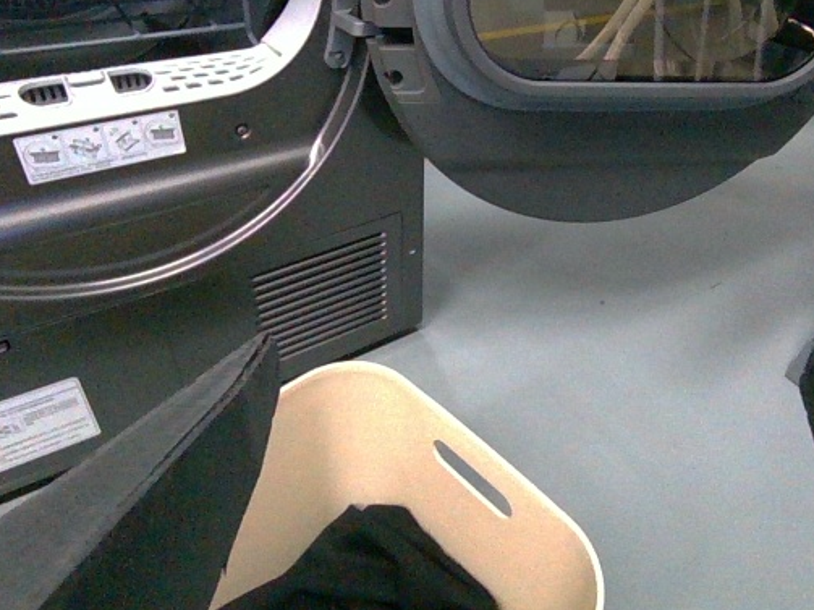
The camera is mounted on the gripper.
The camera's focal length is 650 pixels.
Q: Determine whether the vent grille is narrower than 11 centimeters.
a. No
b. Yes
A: a
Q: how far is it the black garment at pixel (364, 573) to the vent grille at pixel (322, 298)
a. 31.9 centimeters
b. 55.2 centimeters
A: a
